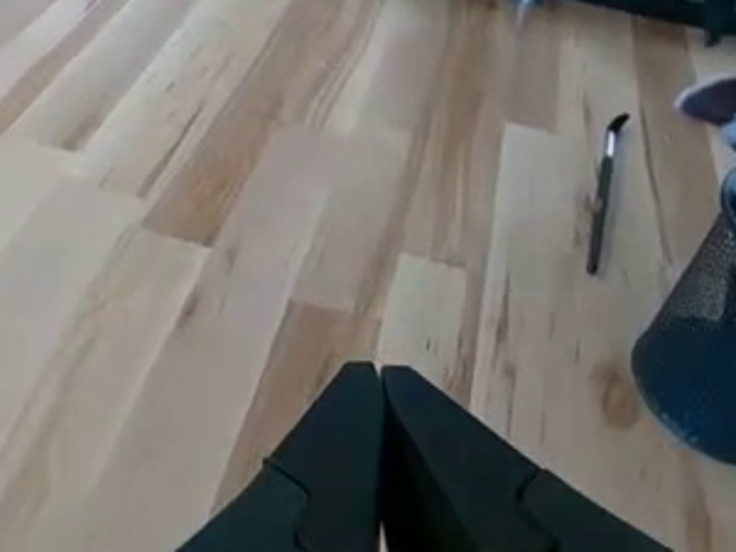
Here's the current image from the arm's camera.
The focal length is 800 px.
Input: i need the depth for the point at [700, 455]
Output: It's roughly 34.2 centimetres from the lens.
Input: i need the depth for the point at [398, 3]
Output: 59.8 centimetres from the camera.
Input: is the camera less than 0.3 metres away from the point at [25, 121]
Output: no
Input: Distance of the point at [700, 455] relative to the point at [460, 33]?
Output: Best guess: 35.4 centimetres.
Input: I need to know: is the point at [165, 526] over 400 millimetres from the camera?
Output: no
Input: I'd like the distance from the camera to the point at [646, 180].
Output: I'd say 48.4 centimetres.
